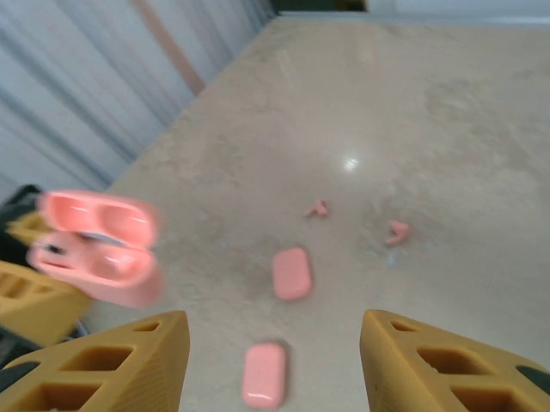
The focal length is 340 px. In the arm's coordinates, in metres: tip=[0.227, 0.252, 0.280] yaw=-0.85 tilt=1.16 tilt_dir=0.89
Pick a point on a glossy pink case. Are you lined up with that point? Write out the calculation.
Glossy pink case: pixel (264, 379)
Going straight down, the gripper lands: below the image
Error right in the image ≈ -0.112 m
Error up in the image ≈ 0.036 m
Image right, in the arm's axes = (cos(yaw), sin(yaw)) = (cos(-0.85), sin(-0.85)) = (0.660, -0.751)
Image up, in the arm's axes = (-sin(yaw), cos(yaw)) = (0.751, 0.660)
Move = error right · image right + error up · image up = -0.112 · (0.660, -0.751) + 0.036 · (0.751, 0.660) = (-0.047, 0.108) m
Target = tip + move = (0.227, 0.252) + (-0.047, 0.108) = (0.180, 0.360) m
Length of the move = √((-0.047)² + 0.108²) = 0.118 m
Lined up (within 0.02 m)? 0.118 ≥ 0.02, so no
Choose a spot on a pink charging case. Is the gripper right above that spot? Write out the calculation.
Pink charging case: pixel (121, 275)
Going straight down, the gripper lands: below the image
Error right in the image ≈ -0.078 m
Error up in the image ≈ 0.035 m
Image right, in the arm's axes = (cos(yaw), sin(yaw)) = (cos(-0.85), sin(-0.85)) = (0.660, -0.751)
Image up, in the arm's axes = (-sin(yaw), cos(yaw)) = (0.751, 0.660)
Move = error right · image right + error up · image up = -0.078 · (0.660, -0.751) + 0.035 · (0.751, 0.660) = (-0.025, 0.082) m
Target = tip + move = (0.227, 0.252) + (-0.025, 0.082) = (0.202, 0.334) m
Length of the move = √((-0.025)² + 0.082²) = 0.086 m
Lined up (within 0.02 m)? 0.086 ≥ 0.02, so no
